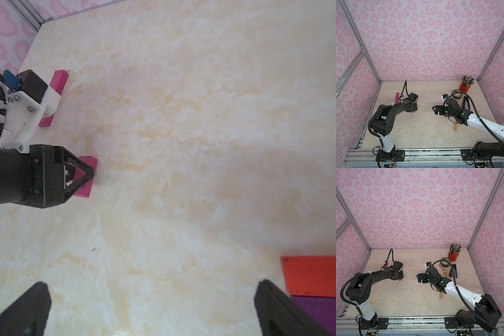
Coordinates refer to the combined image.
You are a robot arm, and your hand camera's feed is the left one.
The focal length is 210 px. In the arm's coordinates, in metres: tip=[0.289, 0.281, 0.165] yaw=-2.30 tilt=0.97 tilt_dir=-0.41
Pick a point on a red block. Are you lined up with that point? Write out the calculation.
Red block: at (329, 276)
Where the gripper would land, going straight down: (211, 286)
Error right in the picture ≈ 0.099 m
Error up in the picture ≈ 0.008 m
Picture right, in the arm's axes = (cos(yaw), sin(yaw)) = (cos(-2.30), sin(-2.30)) = (-0.666, -0.746)
Picture up, in the arm's axes = (-sin(yaw), cos(yaw)) = (0.746, -0.666)
Move = error right × picture right + error up × picture up = 0.099 × (-0.666, -0.746) + 0.008 × (0.746, -0.666) = (-0.060, -0.079) m
Target = tip + move = (0.289, 0.281) + (-0.060, -0.079) = (0.229, 0.202) m
Length of the move = √((-0.060)² + (-0.079)²) = 0.099 m
Lined up (within 0.02 m)? 0.099 ≥ 0.02, so no
